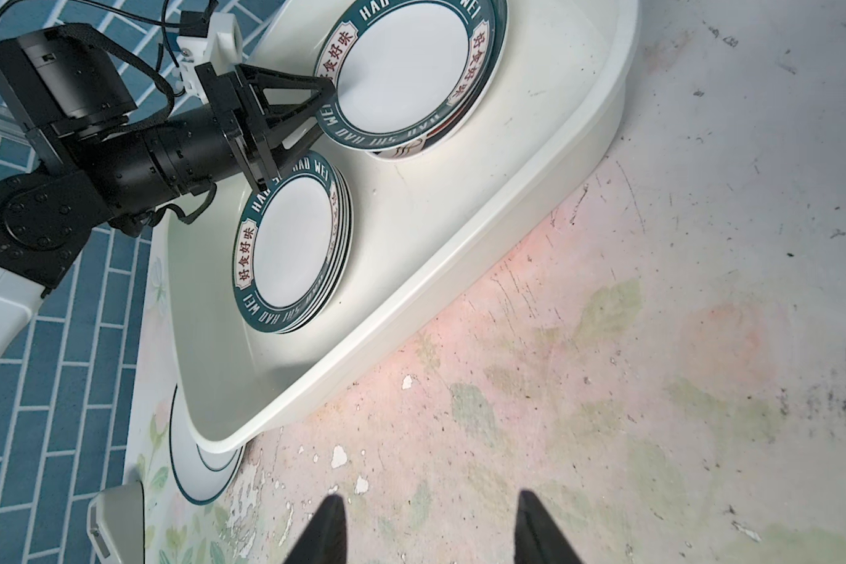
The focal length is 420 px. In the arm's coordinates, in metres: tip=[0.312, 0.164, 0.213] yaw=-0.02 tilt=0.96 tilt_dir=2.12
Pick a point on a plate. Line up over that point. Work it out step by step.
Plate: pixel (406, 59)
Where the gripper would land: (626, 447)
Gap right in the picture ≈ -0.136 m
Gap up in the picture ≈ 0.311 m
Picture right, in the arm's axes = (cos(yaw), sin(yaw)) = (cos(-0.02), sin(-0.02)) = (1.000, -0.020)
Picture up, in the arm's axes = (-sin(yaw), cos(yaw)) = (0.020, 1.000)
Move = gap right × picture right + gap up × picture up = -0.136 × (1.000, -0.020) + 0.311 × (0.020, 1.000) = (-0.130, 0.314) m
Target = tip + move = (0.312, 0.164) + (-0.130, 0.314) = (0.182, 0.478) m
Distance to move = √((-0.130)² + 0.314²) = 0.340 m
Lined up before the move (within 0.02 m)? 0.340 ≥ 0.02, so no
